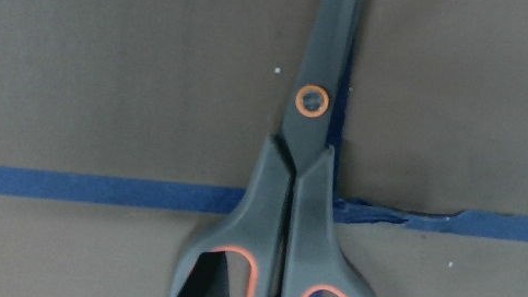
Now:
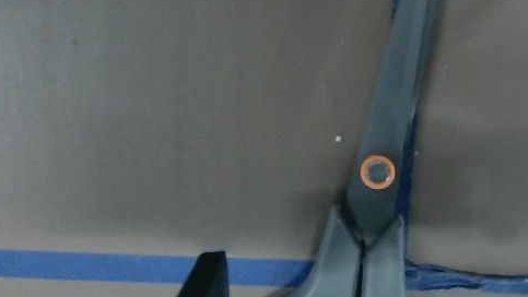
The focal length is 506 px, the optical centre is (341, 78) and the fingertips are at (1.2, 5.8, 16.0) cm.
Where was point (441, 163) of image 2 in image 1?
[372, 99]
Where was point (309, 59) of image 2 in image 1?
out of view
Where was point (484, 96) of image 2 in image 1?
[415, 39]
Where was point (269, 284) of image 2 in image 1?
[202, 209]
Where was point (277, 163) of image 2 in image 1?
[217, 90]
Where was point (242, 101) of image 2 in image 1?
[187, 27]
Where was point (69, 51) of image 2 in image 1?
out of view
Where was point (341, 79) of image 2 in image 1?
[283, 11]
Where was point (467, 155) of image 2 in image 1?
[397, 93]
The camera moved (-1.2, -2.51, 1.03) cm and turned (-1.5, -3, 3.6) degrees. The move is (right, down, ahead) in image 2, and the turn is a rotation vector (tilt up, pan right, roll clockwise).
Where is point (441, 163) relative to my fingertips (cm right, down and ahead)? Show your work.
Same point in image 1: (372, 99)
Lens distortion: small
Corrected for the turn = (372, 99) rotated by (1.5, 3, -3.6) degrees = (400, 83)
Parallax in y = 83 - 163 = -80 px
Pixels from centre = 83 - 78 = 5 px
Depth = (focal length * move down - pixels from centre * move ahead) / parallax = (506 * (-2.51) - 5 * 1.03) / (-80) = (-1270.06 - 5.15) / (-80) = -1275.21 / (-80) = 15.9 cm
Right of the camera = (x - centre x) * depth / focal length = (441 - 341) * 15.9 / 506 = 3.1 cm
Down from the camera = (y - centre y) * depth / focal length = (163 - 78) * 15.9 / 506 = 2.7 cm
From the fingertips = (right, down, depth) - fingertips = (3.1, 2.7, 15.9) - (1.2, 5.8, 16.0) = (1.9, -3.1, -0.1) cm
Between the fingers? no
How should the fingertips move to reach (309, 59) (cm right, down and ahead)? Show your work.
Same point in image 1: out of view, so can't triangulate
Depth: about 15.6 cm
Right of the camera = (x - centre x) * depth / focal length = (309 - 341) * 15.6 / 506 = -1.0 cm
Down from the camera = (y - centre y) * depth / focal length = (59 - 78) * 15.6 / 506 = -0.6 cm
From the fingertips = (right, down, depth) - fingertips = (-1.0, -0.6, 15.6) - (1.2, 5.8, 16.0) = (-2.2, -6.4, -0.4) cm
Between the fingers? no
